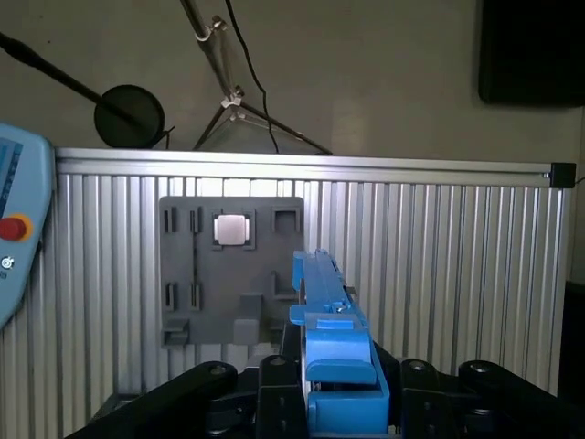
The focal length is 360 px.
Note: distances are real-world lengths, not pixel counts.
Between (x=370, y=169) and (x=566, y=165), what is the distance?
298 mm

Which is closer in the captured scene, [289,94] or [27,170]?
[27,170]

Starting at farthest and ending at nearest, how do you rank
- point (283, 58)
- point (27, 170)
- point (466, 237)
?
1. point (283, 58)
2. point (466, 237)
3. point (27, 170)

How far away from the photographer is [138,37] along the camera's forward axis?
4.172 feet

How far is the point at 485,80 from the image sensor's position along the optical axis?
1.358 m

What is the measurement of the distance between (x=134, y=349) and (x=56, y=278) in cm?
14.9

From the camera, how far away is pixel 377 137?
1.356 metres

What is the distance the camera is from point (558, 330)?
57.0 cm

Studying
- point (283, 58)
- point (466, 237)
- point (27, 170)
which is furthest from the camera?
point (283, 58)

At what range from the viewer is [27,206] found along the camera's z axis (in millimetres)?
467

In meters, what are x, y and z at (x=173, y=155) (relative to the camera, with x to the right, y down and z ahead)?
(-0.170, -0.098, 0.516)

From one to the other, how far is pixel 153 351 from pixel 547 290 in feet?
2.006

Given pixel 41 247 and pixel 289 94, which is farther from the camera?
pixel 289 94

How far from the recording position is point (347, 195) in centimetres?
55.0

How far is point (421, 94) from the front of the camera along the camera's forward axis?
1.371 m

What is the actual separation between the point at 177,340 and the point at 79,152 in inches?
11.76

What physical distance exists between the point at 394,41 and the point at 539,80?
57.3cm

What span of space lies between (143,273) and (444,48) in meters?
1.397

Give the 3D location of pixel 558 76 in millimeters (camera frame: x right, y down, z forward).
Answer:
(1012, -564, 1363)

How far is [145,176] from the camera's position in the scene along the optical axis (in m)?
0.520

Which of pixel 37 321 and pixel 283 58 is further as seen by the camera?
pixel 283 58

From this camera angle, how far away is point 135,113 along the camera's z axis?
1219 mm

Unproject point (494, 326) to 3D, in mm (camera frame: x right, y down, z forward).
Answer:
(318, 161, 563)
